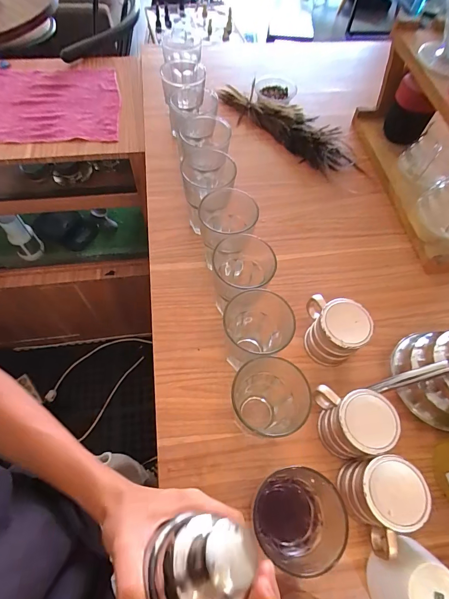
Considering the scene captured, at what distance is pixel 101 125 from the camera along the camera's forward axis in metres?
0.831

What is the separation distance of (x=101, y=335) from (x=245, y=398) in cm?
120.5

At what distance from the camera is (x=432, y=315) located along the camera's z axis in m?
0.572

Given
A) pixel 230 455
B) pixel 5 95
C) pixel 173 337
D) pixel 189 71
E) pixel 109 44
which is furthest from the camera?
pixel 109 44

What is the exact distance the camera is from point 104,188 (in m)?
0.937

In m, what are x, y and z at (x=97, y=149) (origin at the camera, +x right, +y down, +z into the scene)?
(-0.307, -0.361, 0.810)

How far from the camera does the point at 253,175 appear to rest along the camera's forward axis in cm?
71.5

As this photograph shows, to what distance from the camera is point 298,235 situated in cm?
64.3

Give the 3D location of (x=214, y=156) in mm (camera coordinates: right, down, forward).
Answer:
(-17, -250, 587)

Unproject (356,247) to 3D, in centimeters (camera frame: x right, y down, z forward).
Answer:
(24.9, -9.7, 63.5)

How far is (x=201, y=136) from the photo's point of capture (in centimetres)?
67.1

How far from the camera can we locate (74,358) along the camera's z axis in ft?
5.100

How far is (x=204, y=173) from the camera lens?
2.017ft

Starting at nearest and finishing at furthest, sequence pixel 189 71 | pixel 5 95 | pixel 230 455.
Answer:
pixel 230 455, pixel 189 71, pixel 5 95

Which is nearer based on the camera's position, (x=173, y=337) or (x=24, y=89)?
(x=173, y=337)

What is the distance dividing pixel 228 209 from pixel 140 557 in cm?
46.5

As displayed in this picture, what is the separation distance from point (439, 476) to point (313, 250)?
396 millimetres

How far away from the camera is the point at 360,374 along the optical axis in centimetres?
52.5

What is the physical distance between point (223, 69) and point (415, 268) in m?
0.693

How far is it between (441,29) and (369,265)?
0.424m

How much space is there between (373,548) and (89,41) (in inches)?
53.83

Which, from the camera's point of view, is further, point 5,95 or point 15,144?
point 5,95
